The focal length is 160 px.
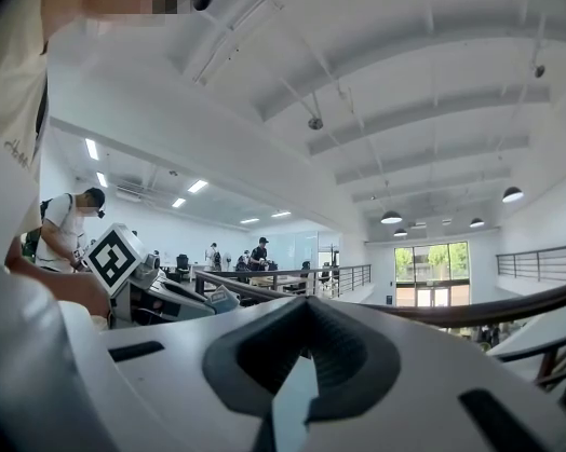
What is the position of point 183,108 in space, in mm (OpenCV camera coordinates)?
(-1367, -1519, 1727)

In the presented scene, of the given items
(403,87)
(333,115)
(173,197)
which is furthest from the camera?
(173,197)

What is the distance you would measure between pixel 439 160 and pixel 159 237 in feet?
29.270

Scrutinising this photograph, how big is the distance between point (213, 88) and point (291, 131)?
1679 mm

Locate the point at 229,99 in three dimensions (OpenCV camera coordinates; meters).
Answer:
(-0.896, -1.961, 2.145)

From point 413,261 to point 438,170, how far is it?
3.803 m

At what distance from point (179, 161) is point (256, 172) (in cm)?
121.1

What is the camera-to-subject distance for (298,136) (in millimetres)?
3272

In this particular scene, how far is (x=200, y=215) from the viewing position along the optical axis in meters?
5.718

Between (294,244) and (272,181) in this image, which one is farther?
(294,244)

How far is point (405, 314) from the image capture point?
474mm

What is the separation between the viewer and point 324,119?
270.2cm

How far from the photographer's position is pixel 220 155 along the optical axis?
2.174m

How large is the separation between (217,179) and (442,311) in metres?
2.474

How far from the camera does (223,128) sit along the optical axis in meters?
2.196

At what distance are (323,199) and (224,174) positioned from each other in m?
2.673

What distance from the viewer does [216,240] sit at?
616.9cm

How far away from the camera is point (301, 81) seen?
1.928m

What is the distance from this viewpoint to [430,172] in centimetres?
332.0

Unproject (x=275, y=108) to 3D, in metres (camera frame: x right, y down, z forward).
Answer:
(-0.164, -1.943, 2.351)

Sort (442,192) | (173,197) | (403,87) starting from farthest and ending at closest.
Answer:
(173,197) → (442,192) → (403,87)

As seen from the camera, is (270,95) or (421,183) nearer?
(270,95)

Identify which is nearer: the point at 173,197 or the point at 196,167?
the point at 196,167
